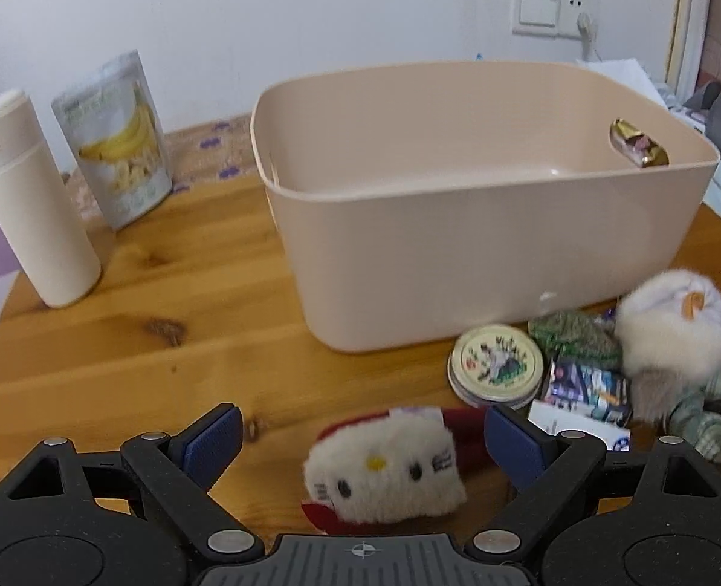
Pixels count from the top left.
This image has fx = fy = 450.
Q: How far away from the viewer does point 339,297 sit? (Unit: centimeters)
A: About 22.8 cm.
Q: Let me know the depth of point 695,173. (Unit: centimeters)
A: About 20.4 cm.
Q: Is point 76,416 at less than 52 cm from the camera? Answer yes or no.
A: Yes.
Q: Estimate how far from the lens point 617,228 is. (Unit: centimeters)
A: About 22.0 cm.
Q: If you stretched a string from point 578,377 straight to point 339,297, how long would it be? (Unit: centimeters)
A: About 13.6 cm.
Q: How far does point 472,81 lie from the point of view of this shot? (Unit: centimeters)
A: About 35.0 cm.
